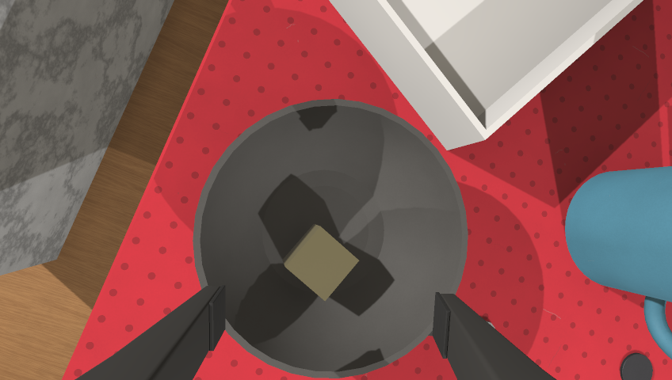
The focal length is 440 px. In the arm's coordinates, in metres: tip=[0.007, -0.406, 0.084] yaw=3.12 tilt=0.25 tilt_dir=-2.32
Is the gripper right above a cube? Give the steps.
Cube: at (319, 261)
Where the gripper would land: (310, 281)
Offset right in the image: about 0.005 m
Offset up in the image: about 0.009 m
Image right, in the arm's axes = (cos(yaw), sin(yaw)) = (cos(3.12), sin(3.12)) = (-1.000, 0.022)
Image up, in the arm's axes = (-sin(yaw), cos(yaw)) = (-0.022, -1.000)
Move = offset right * image right + offset up * image up = 0.005 * (-1.000, 0.022) + 0.009 * (-0.022, -1.000) = (-0.005, -0.009) m
Target = tip + move = (0.007, -0.406) + (-0.005, -0.009) = (0.002, -0.415) m
Distance to move = sqrt((-0.005)^2 + (-0.009)^2) = 0.010 m
Lined up (within 0.02 m)? 0.010 < 0.02, so yes
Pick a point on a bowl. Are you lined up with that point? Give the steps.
Bowl: at (358, 203)
Where the gripper would land: (310, 281)
Offset right in the image: about 0.029 m
Offset up in the image: about 0.039 m
Image right, in the arm's axes = (cos(yaw), sin(yaw)) = (cos(3.12), sin(3.12)) = (-1.000, 0.022)
Image up, in the arm's axes = (-sin(yaw), cos(yaw)) = (-0.022, -1.000)
Move = offset right * image right + offset up * image up = 0.029 * (-1.000, 0.022) + 0.039 * (-0.022, -1.000) = (-0.030, -0.038) m
Target = tip + move = (0.007, -0.406) + (-0.030, -0.038) = (-0.023, -0.444) m
Distance to move = sqrt((-0.030)^2 + (-0.038)^2) = 0.048 m
Lined up (within 0.02 m)? 0.048 >= 0.02, so no
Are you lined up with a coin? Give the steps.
Coin: at (636, 367)
Where the gripper would land: (310, 281)
Offset right in the image: about 0.211 m
Offset up in the image: about -0.057 m
Image right, in the arm's axes = (cos(yaw), sin(yaw)) = (cos(3.12), sin(3.12)) = (-1.000, 0.022)
Image up, in the arm's axes = (-sin(yaw), cos(yaw)) = (-0.022, -1.000)
Move = offset right * image right + offset up * image up = 0.211 * (-1.000, 0.022) + (-0.057) * (-0.022, -1.000) = (-0.210, 0.062) m
Target = tip + move = (0.007, -0.406) + (-0.210, 0.062) = (-0.203, -0.344) m
Distance to move = sqrt((-0.210)^2 + 0.062^2) = 0.219 m
Lined up (within 0.02 m)? 0.219 >= 0.02, so no
